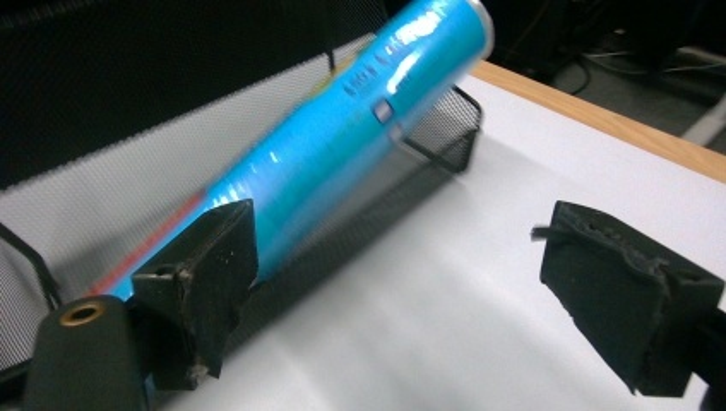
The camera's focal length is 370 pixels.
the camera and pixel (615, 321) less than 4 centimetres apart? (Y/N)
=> N.
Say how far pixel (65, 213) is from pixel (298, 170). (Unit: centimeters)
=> 25.2 centimetres.
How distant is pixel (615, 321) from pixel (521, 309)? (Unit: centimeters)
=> 18.7 centimetres.
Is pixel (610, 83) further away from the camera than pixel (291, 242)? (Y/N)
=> Y.
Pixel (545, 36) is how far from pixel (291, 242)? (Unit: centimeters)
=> 150.0 centimetres.
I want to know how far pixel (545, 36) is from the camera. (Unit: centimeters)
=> 136.1 centimetres.
